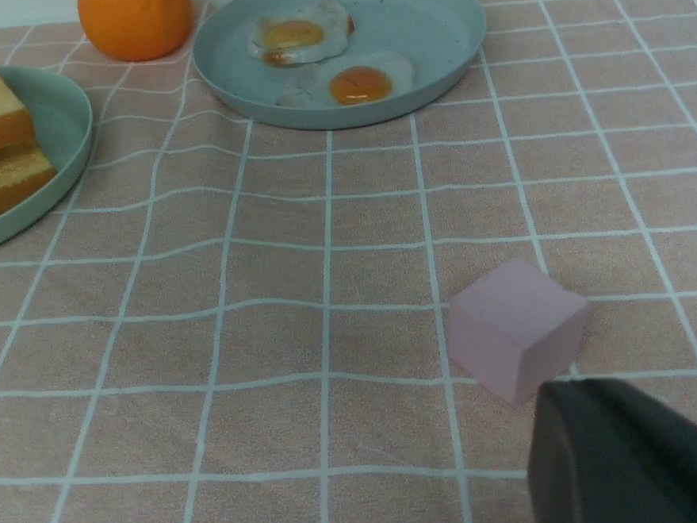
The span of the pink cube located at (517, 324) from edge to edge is 2.0 inches.
